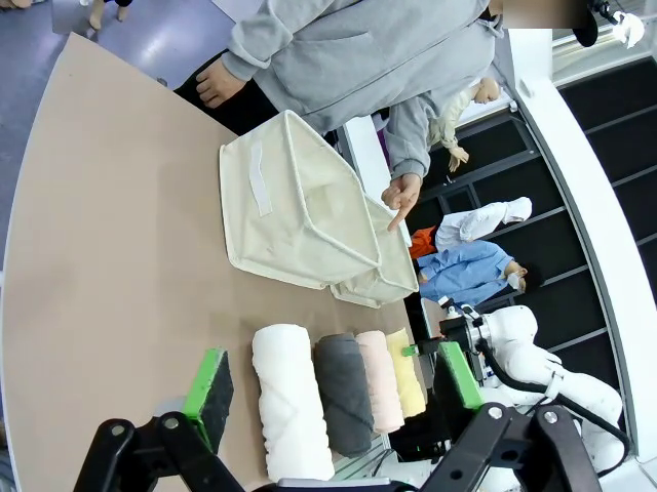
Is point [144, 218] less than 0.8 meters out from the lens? yep
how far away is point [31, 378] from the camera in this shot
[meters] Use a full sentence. The z-distance from the camera to point [31, 378] is 0.220 meters.
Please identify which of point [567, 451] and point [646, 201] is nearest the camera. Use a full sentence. For point [567, 451] versus point [646, 201], closer to the camera is point [567, 451].
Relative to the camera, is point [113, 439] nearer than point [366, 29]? yep
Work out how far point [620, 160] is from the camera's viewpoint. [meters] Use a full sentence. The picture puts point [620, 160] at a depth of 3.214 meters.
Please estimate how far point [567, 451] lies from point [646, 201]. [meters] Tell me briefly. Straight-line distance, point [567, 451] to point [646, 201]: 4.592 meters.
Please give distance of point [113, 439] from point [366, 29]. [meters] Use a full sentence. The 3D distance between point [113, 439] and point [366, 29] comes to 0.772 meters.
